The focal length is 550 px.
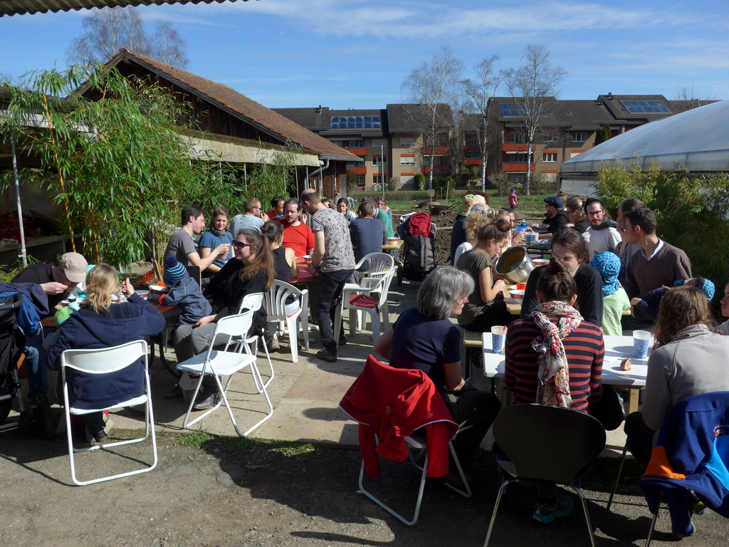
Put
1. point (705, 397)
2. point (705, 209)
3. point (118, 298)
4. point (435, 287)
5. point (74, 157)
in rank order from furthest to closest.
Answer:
point (705, 209) → point (74, 157) → point (118, 298) → point (435, 287) → point (705, 397)

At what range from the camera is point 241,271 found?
452 centimetres

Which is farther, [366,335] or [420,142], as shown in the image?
[420,142]

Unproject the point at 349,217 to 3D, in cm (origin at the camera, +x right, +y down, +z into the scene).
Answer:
(-28, -106, 1052)

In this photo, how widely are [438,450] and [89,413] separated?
2.22m

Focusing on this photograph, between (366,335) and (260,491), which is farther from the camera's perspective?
(366,335)

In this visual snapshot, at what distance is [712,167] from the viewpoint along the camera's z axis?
8.68 m

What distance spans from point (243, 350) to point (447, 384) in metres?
2.34

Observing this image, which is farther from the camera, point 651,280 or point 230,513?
point 651,280

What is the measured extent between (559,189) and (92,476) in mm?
17502

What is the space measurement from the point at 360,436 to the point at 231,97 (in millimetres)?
15224

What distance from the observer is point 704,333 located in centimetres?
254

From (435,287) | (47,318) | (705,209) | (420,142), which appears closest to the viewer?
(435,287)

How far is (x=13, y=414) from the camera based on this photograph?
163 inches

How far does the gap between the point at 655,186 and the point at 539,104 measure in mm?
37259

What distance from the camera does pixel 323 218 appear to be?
5332 mm

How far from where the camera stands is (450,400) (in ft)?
10.3

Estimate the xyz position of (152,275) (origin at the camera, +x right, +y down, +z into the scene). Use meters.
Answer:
(-2.66, 0.03, 6.95)

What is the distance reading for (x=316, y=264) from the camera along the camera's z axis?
5508mm

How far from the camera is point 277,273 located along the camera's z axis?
544 cm

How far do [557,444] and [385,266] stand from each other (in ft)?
15.2

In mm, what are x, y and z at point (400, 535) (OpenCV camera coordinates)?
(181, 1317, 2789)

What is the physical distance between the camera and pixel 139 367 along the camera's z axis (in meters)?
3.44
